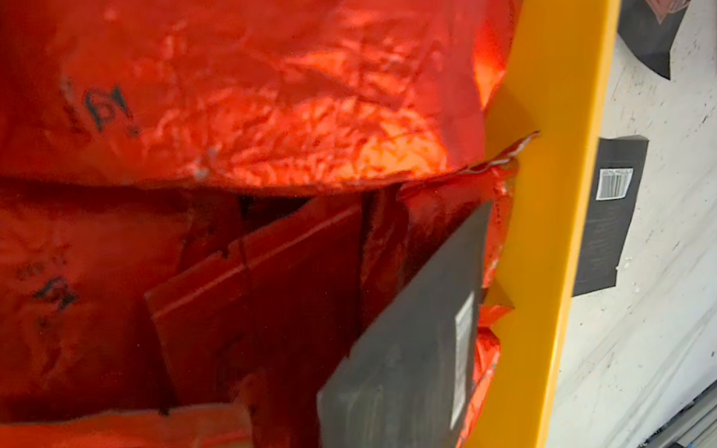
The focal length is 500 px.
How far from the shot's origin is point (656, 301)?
0.399 metres

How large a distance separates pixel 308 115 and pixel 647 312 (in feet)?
1.291

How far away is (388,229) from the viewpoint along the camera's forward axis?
0.125 m

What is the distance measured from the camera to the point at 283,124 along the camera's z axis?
86 millimetres

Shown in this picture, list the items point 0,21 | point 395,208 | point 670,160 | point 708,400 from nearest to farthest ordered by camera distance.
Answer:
point 0,21
point 395,208
point 670,160
point 708,400

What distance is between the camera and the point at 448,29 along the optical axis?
9.3 centimetres

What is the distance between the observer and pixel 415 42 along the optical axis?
0.089 metres

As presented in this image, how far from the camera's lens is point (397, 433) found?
101 millimetres

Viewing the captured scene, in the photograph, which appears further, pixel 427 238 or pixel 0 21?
pixel 427 238

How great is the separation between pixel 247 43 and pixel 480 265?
8.2cm

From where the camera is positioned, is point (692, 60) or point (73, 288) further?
point (692, 60)

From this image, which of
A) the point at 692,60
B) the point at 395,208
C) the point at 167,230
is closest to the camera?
the point at 167,230

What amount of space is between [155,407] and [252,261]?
0.034 m

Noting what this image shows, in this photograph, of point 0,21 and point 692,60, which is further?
point 692,60

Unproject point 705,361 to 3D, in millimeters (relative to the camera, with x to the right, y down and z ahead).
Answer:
(372, 139, 541)

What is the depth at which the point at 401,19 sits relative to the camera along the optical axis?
87mm

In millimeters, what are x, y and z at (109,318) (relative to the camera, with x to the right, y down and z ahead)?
(-47, 17, 93)

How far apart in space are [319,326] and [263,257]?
0.092 ft

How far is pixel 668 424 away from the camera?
22.47 inches

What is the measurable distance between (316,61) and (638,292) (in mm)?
363

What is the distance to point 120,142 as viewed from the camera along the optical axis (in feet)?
0.259

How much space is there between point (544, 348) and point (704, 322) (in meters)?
0.431

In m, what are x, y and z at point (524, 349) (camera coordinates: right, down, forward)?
(0.057, 0.041, 0.174)
